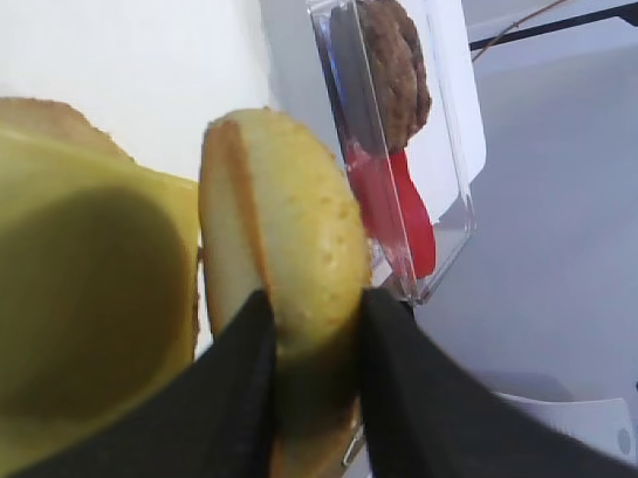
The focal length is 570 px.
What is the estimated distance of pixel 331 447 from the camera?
0.118 meters

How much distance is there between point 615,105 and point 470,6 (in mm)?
426

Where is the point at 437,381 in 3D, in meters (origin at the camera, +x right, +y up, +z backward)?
(0.017, -0.020, -0.081)

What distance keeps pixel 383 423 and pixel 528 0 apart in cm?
122.4

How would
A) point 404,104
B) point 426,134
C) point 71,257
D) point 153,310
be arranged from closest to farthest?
1. point 71,257
2. point 153,310
3. point 404,104
4. point 426,134

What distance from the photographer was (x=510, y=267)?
1.650 meters

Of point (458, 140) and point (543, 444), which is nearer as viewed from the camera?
point (543, 444)

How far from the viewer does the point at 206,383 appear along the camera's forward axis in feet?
0.264

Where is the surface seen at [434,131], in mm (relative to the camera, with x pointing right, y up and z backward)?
(81, 76, -402)

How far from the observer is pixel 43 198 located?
0.145 meters

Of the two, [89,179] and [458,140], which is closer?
[89,179]

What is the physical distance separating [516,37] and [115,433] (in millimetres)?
1110

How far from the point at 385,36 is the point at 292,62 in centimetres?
5.2

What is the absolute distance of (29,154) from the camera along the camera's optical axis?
14.3 cm

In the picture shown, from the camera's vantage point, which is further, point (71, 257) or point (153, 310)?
point (153, 310)

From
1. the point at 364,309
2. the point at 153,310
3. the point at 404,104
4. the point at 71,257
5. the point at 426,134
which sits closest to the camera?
the point at 364,309

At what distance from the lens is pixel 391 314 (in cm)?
10.5

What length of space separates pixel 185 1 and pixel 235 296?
18.3 cm

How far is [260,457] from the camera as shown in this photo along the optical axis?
9.0cm

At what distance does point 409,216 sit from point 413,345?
0.788 feet

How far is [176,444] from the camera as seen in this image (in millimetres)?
64

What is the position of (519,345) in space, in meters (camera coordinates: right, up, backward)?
(0.611, -0.324, -1.777)

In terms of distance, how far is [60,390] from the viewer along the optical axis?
0.145m
